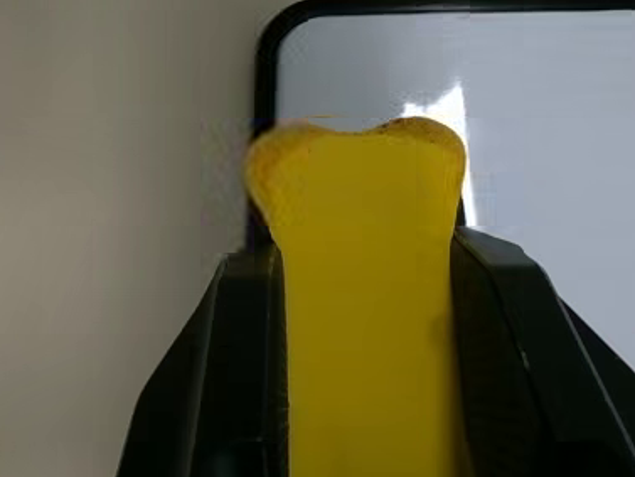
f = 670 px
Range to the eraser at (368, 284)?
A. 90 millimetres
B. 177 millimetres
C. 127 millimetres
A. 90 millimetres
How far away does pixel (394, 368) sit from the point where this was shot?
A. 31 millimetres
B. 61 millimetres
C. 43 millimetres
D. 86 millimetres
D. 86 millimetres
How far away does pixel (298, 447) sit from the point where this was shot?
A. 123 millimetres
B. 56 millimetres
C. 182 millimetres
D. 83 millimetres
D. 83 millimetres
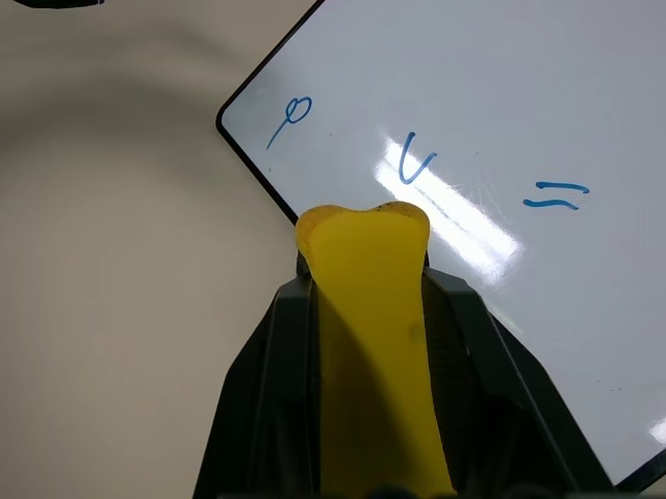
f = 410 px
Range to the eraser at (368, 342)?
A. 89 millimetres
B. 169 millimetres
C. 321 millimetres
D. 47 millimetres
A. 89 millimetres
How far away does pixel (452, 150) sit from the point where this was shot?
A. 198 millimetres
B. 424 millimetres
C. 93 millimetres
A. 198 millimetres
How far away does pixel (285, 72) sit from the point where this was shot?
A. 176 millimetres
B. 254 millimetres
B. 254 millimetres
